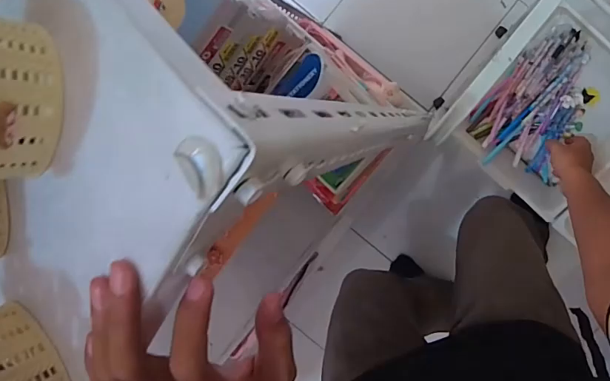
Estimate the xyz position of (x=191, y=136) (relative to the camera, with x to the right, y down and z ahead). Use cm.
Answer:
(-4.6, -1.9, 17.8)

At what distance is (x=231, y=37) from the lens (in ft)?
1.544

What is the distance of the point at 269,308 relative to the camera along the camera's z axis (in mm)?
244

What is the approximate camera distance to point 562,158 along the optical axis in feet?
1.979

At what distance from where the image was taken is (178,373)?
204 millimetres

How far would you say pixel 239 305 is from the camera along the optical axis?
706mm

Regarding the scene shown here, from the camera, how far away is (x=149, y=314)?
0.216m

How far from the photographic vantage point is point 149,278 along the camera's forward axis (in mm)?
200

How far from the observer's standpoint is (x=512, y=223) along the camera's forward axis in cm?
66.9

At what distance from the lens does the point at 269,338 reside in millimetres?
250
